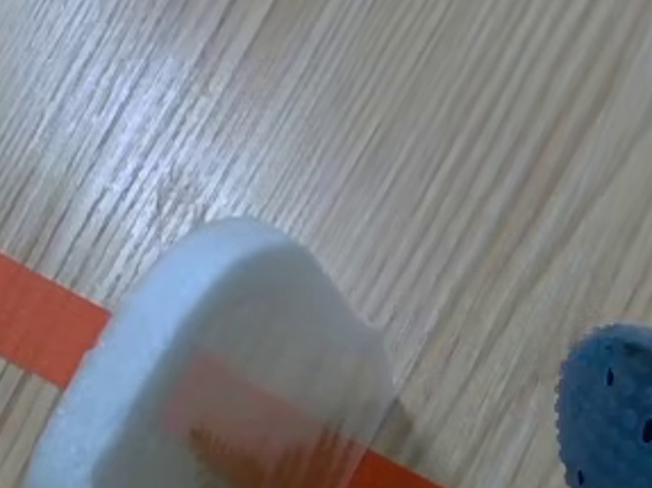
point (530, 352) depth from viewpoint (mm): 181
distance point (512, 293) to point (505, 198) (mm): 20
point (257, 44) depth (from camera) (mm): 209
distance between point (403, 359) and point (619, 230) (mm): 49
